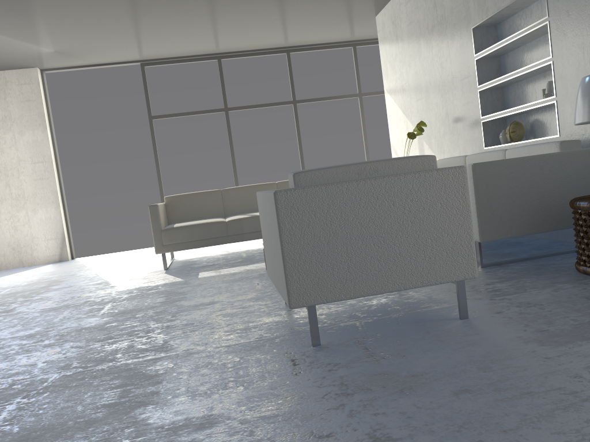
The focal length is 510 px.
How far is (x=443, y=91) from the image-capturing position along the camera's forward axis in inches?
188

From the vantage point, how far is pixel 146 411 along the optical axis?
151 cm

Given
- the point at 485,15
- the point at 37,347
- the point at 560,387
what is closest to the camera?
the point at 560,387

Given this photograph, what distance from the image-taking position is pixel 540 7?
3619 mm

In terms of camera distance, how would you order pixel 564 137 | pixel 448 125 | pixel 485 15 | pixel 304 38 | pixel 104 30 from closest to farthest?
pixel 564 137 < pixel 485 15 < pixel 448 125 < pixel 104 30 < pixel 304 38

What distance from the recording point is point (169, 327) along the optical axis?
2.47 m

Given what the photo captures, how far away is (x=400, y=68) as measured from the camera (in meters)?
5.72

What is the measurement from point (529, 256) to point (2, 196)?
20.4 ft

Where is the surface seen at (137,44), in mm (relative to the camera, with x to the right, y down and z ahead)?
(-1868, -2108, 6078)

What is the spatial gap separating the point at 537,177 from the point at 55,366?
2591 mm

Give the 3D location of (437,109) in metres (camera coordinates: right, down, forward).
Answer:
(1.38, -1.08, 4.95)

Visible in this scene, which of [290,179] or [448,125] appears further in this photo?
[448,125]

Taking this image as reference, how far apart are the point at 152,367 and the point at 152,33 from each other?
15.8ft

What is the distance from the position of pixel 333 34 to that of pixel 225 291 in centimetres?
470

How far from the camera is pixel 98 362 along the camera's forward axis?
205cm

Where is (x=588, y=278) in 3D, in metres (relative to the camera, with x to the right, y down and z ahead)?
(1.35, 0.26, 2.36)

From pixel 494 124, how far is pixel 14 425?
3904 mm

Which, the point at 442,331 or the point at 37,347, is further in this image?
the point at 37,347

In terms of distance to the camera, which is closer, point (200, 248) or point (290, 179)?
point (290, 179)

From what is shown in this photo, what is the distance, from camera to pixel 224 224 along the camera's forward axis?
181 inches

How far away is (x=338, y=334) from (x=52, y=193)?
5.71 m

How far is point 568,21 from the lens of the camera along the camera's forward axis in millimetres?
3066

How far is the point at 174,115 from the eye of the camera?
694 cm
